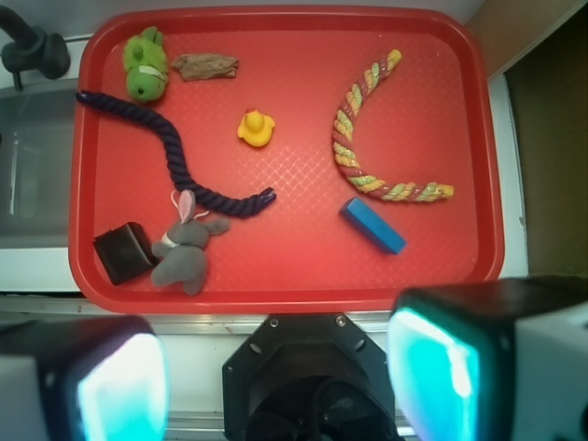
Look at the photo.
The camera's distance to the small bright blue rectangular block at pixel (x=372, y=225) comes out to 0.275m.
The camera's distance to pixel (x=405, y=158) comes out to 0.305m.
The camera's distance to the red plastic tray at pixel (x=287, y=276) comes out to 0.288m.
